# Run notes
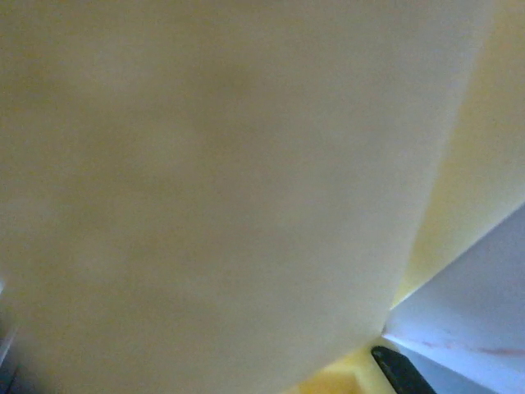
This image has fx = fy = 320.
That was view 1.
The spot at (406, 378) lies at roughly 5.5 cm from the camera.
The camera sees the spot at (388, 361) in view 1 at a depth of 5.9 cm.
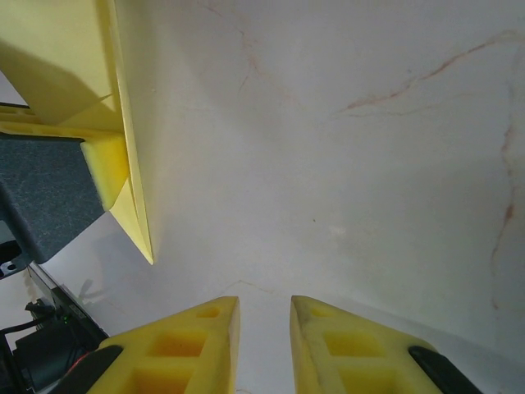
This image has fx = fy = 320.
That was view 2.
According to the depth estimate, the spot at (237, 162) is 12.4 cm from the camera.
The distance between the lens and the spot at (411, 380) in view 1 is 5.5 cm.
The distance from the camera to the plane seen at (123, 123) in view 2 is 16.9 cm.
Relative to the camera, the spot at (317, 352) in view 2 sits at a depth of 6.2 cm.
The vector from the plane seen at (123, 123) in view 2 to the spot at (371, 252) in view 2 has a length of 14.0 cm.
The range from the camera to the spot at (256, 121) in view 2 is 11.1 cm.
